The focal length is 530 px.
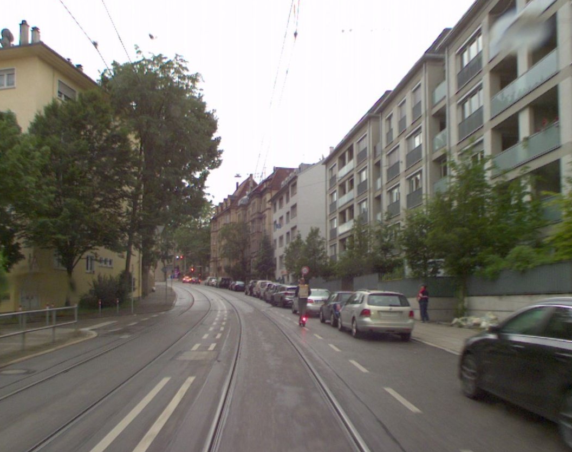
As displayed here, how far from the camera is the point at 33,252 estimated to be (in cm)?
3243

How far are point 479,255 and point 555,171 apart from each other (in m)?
6.36

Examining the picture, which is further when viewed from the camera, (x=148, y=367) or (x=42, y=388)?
(x=148, y=367)

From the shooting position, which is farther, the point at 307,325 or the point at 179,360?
the point at 307,325

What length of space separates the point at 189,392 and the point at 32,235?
96.1 ft

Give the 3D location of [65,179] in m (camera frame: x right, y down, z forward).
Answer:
(-12.85, -2.61, 30.30)

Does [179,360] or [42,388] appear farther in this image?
[179,360]

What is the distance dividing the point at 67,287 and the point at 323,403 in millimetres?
30441

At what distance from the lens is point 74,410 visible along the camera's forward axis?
6.30m

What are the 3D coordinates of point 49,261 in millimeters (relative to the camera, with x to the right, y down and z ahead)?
(-15727, 2361, 33915)

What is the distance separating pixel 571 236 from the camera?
14.8 m

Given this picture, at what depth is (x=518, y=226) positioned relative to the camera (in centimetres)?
1995

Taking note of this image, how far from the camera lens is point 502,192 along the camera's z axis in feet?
83.0

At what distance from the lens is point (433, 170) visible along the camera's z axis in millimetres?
33364

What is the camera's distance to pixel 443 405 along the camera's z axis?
6.75 m

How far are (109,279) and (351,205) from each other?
2332 centimetres

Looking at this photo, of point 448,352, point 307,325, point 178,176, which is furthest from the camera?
point 178,176

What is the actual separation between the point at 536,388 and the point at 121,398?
511 cm

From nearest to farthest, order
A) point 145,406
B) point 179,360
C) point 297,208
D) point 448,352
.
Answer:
point 145,406 → point 179,360 → point 448,352 → point 297,208

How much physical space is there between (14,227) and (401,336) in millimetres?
22791

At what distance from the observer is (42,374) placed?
890 centimetres

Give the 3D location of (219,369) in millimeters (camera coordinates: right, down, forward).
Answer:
(-1234, 2592, 9309)

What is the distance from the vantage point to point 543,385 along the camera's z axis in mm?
5479
